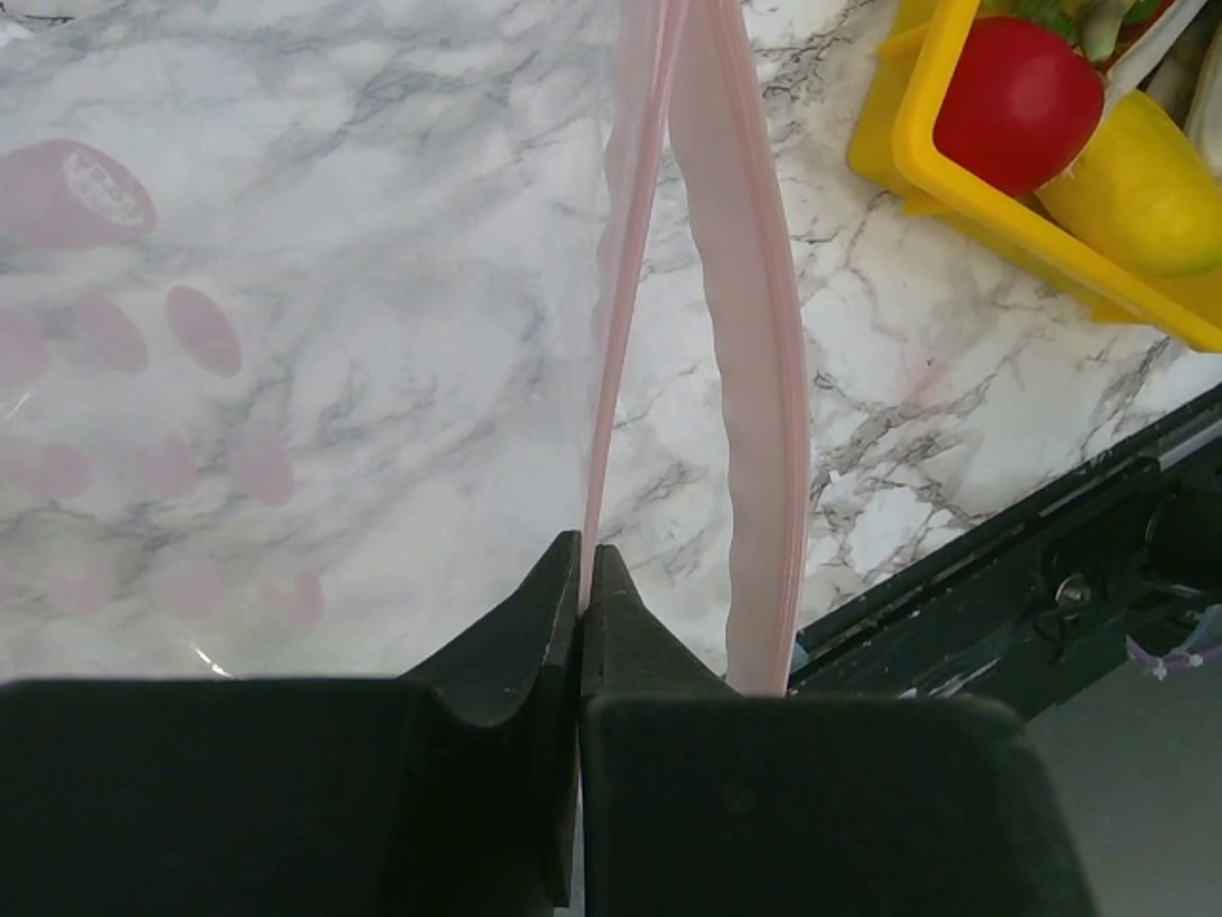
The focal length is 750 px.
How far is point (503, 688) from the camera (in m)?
0.08
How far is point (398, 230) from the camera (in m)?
0.29
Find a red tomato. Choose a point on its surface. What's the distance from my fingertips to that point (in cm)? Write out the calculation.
Where the fingertips would meet: pixel (584, 562), depth: about 14.9 cm
Red tomato: pixel (1020, 113), depth: about 30.0 cm
Ahead = object depth - fingertip depth = 30.0 - 14.9 = 15.1 cm
Right of the fingertips: about 17.0 cm
Down from the fingertips: about -16.2 cm
Total distance = sqrt(ahead^2 + right^2 + down^2) = sqrt(15.1^2 + 17.0^2 + (-16.2)^2) = 27.9 cm
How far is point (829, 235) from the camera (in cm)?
36.3
